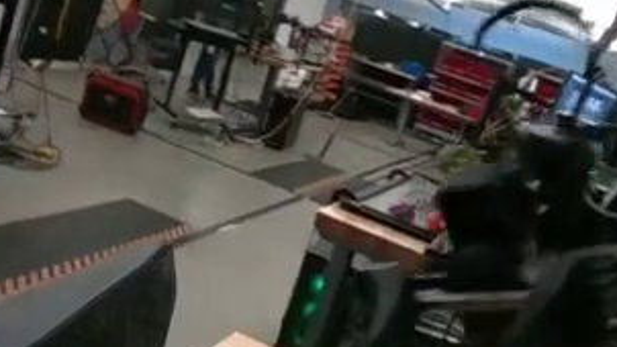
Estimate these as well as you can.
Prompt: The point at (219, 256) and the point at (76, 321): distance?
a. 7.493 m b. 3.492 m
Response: b. 3.492 m

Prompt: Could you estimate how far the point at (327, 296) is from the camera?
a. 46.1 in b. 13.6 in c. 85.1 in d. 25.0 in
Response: c. 85.1 in

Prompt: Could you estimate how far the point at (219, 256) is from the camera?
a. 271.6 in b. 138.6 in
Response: b. 138.6 in

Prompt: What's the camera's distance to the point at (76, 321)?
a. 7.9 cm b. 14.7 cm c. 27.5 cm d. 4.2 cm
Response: a. 7.9 cm

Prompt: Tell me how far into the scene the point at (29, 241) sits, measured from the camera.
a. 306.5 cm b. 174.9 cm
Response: a. 306.5 cm

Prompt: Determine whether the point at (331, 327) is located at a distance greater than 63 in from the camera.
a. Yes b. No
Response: a. Yes

